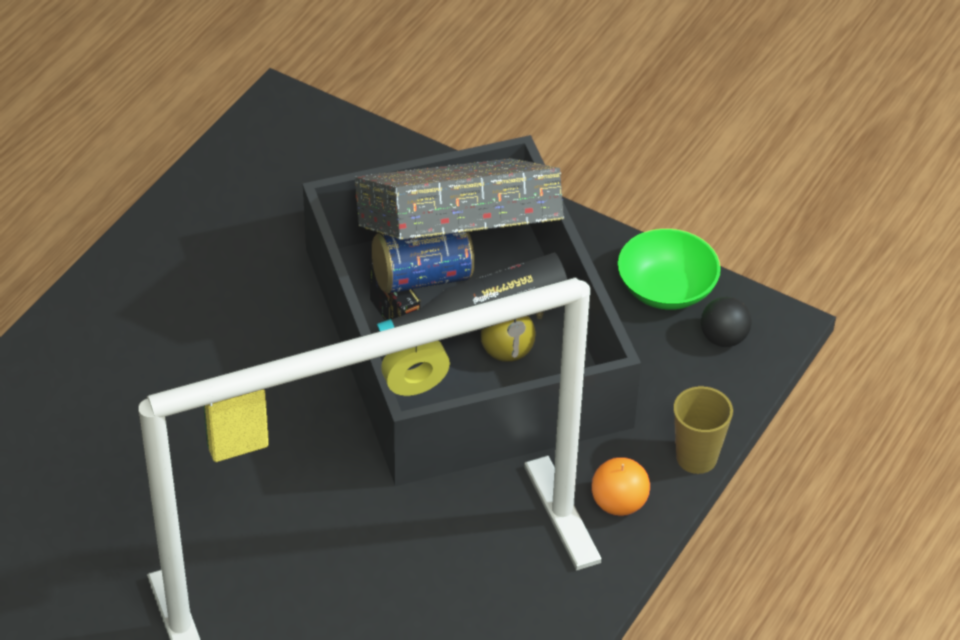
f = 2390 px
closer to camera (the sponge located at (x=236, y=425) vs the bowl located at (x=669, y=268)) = the sponge
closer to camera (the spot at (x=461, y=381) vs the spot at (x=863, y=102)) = the spot at (x=461, y=381)
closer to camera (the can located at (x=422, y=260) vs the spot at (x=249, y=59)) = the can located at (x=422, y=260)
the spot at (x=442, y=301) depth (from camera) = 9.4 feet
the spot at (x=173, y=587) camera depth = 8.5 feet
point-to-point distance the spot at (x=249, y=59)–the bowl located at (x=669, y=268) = 5.8 feet
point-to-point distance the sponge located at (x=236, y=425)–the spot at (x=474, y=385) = 1.7 feet
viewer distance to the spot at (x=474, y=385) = 9.5 feet
